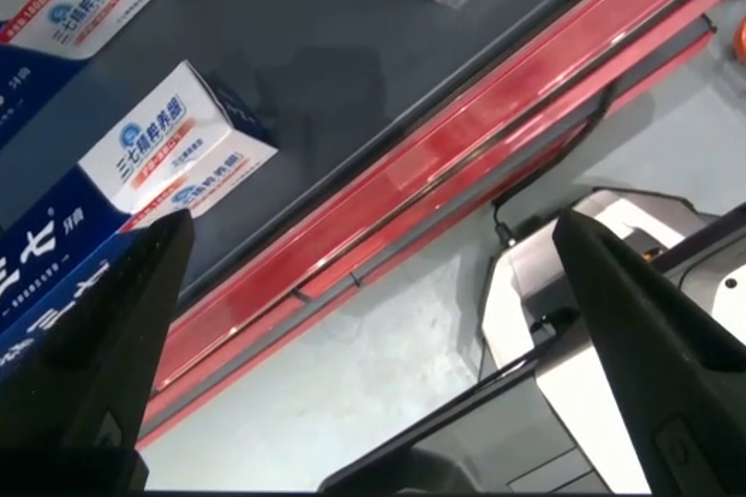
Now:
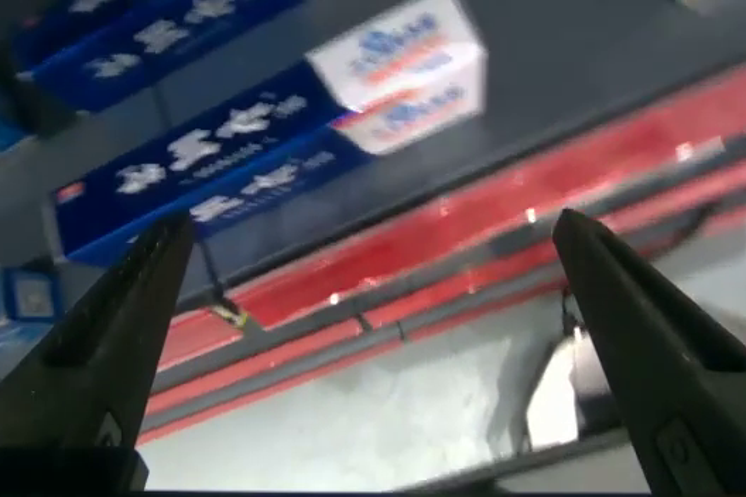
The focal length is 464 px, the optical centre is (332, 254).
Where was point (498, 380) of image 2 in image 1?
[456, 297]
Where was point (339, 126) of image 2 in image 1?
[128, 228]
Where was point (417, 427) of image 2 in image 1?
[394, 358]
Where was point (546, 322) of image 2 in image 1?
[485, 233]
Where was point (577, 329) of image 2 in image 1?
[512, 242]
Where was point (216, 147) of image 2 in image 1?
[18, 275]
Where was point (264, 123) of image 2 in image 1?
[53, 243]
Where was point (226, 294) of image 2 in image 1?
hidden
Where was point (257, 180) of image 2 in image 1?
[77, 287]
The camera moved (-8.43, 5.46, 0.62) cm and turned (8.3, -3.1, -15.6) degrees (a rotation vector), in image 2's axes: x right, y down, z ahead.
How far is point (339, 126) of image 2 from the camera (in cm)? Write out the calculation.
Same point in image 1: (128, 228)
Lens distortion: small
Without the rotation = (128, 228) rotated by (-8.3, 3.1, 15.6) degrees = (163, 245)
Shift in x = 163 - 339 = -176 px
Pixels from centre = 163 - 332 = -169 px
Depth = (focal length × move right - pixels from centre × move ahead) / shift = (464 × (-8.43) - (-169) × 0.62) / (-176) = (-3911.52 - (-104.78)) / (-176) = -3806.74 / (-176) = 21.6 cm
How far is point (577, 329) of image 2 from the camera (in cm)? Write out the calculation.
Same point in image 1: (512, 242)
Lens distortion: small
Without the rotation = (512, 242) rotated by (-8.3, 3.1, 15.6) degrees = (531, 364)
Shift in x = 531 - 577 = -46 px
Pixels from centre = 531 - 332 = 199 px
Depth = (focal length × move right - pixels from centre × move ahead) / shift = (464 × (-8.43) - 199 × 0.62) / (-46) = (-3911.52 - 123.38) / (-46) = -4034.9 / (-46) = 87.7 cm
